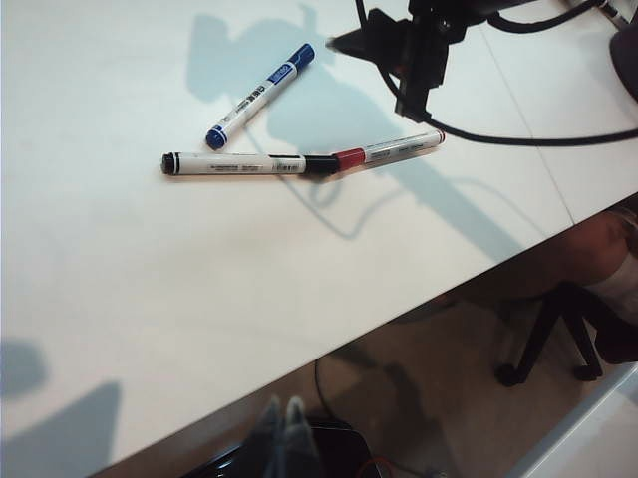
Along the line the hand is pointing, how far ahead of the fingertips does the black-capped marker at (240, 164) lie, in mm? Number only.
272
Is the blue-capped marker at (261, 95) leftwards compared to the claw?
Yes.
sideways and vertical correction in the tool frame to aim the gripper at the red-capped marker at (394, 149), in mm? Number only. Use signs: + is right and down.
70, 55
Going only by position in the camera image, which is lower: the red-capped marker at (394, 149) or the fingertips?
The fingertips.
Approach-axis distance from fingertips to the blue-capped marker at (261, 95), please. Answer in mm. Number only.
324
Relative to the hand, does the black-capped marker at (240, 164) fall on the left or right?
left
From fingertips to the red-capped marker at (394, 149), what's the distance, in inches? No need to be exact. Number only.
15
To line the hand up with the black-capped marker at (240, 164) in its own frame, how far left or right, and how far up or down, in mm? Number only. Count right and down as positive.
-61, 40
